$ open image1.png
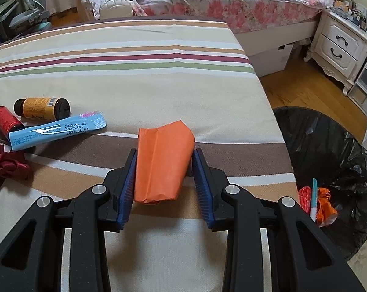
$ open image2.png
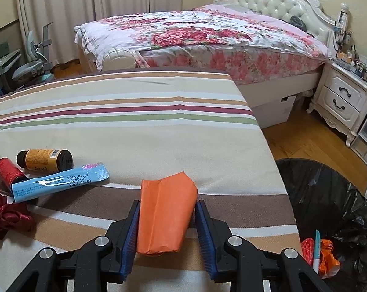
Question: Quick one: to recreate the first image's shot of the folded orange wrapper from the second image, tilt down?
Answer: Yes

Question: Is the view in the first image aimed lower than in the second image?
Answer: Yes

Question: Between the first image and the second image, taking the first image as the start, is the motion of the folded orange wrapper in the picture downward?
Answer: Yes

